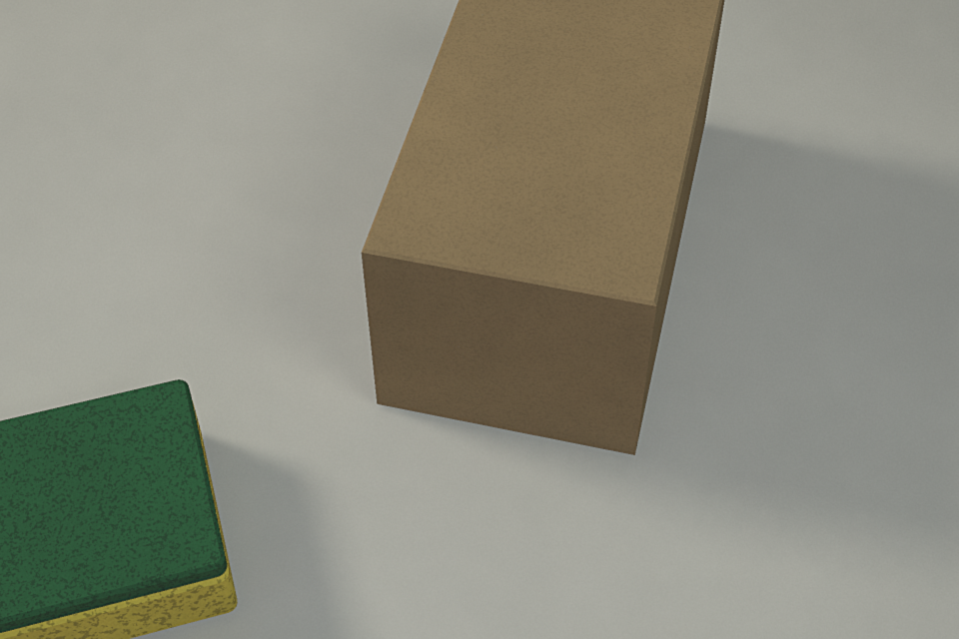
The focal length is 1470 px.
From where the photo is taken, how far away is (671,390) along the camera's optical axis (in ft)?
1.390

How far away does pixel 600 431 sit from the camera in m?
0.404

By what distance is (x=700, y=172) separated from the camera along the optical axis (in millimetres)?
478

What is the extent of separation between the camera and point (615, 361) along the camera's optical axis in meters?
0.378

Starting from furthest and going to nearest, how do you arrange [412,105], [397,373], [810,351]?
[412,105] → [810,351] → [397,373]

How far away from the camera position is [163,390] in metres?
0.392

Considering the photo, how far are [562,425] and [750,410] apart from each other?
5.6 centimetres

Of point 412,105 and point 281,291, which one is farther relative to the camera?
point 412,105

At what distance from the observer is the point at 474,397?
40.6 centimetres

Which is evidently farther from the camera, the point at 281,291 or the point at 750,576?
the point at 281,291

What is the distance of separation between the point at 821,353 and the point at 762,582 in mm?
79

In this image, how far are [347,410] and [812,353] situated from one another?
13.7 cm

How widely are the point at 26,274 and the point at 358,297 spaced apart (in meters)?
0.103

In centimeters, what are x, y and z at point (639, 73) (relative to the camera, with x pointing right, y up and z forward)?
(4.4, 6.8, 40.7)

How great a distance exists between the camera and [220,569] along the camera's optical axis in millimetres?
361

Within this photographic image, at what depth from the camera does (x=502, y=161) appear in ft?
1.268

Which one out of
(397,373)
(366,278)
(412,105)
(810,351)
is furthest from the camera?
(412,105)

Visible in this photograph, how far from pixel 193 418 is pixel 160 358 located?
50 mm

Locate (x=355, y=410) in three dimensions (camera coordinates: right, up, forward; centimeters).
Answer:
(-3.6, -2.6, 42.0)

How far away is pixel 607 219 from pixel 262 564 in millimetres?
129

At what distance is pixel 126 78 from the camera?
50.7cm

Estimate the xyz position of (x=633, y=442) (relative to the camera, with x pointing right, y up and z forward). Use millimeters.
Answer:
(42, -34, 404)

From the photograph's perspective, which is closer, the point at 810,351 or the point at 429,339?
the point at 429,339
